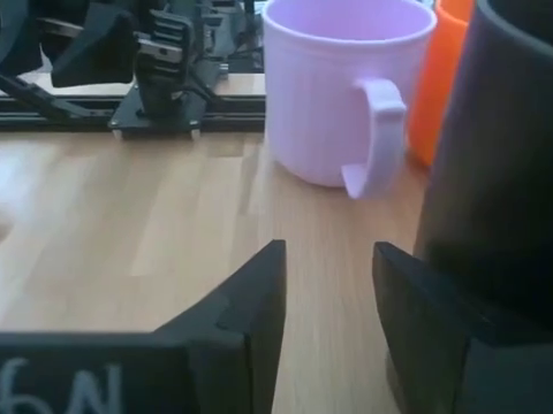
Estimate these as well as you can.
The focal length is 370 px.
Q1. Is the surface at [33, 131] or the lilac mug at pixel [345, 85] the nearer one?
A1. lilac mug at pixel [345, 85]

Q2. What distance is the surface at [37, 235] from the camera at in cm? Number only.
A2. 39.4

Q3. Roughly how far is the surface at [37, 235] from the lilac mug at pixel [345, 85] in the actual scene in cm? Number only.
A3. 37.0

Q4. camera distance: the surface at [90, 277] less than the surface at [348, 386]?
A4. Nope

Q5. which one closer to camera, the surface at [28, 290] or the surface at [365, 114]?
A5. surface at [365, 114]

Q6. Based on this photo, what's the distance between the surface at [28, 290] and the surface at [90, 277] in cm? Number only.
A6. 5.3

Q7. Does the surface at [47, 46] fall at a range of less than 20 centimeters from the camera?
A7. Nope

